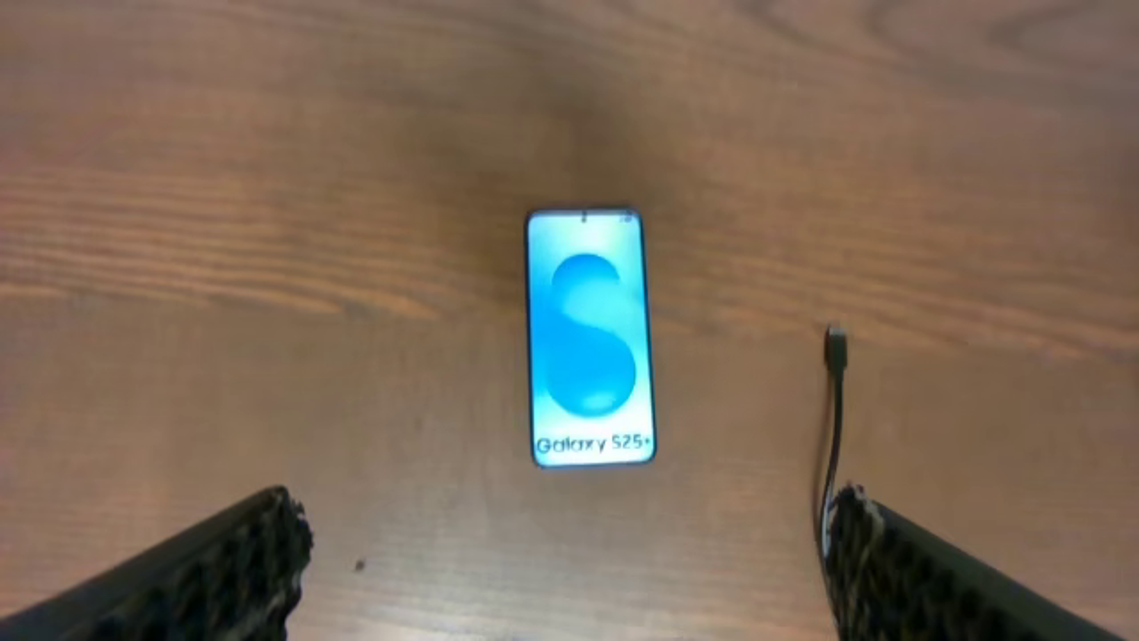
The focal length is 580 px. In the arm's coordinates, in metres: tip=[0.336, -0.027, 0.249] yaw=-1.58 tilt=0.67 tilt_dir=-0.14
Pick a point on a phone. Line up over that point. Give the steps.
Phone: pixel (588, 285)
Spot straight below the gripper: (527, 466)
Error right in the picture ~ 0.035 m
Error up in the picture ~ 0.110 m
Picture right, in the arm's axes = (cos(yaw), sin(yaw)) = (cos(-1.58), sin(-1.58)) = (-0.009, -1.000)
Picture up, in the arm's axes = (-sin(yaw), cos(yaw)) = (1.000, -0.009)
Move = error right * picture right + error up * picture up = 0.035 * (-0.009, -1.000) + 0.110 * (1.000, -0.009) = (0.110, -0.036) m
New position = tip + move = (0.336, -0.027) + (0.110, -0.036) = (0.446, -0.063) m
Length of the move = sqrt(0.110**2 + (-0.036)**2) = 0.116 m
Lined up before the move (within 0.02 m)? 0.116 >= 0.02, so no
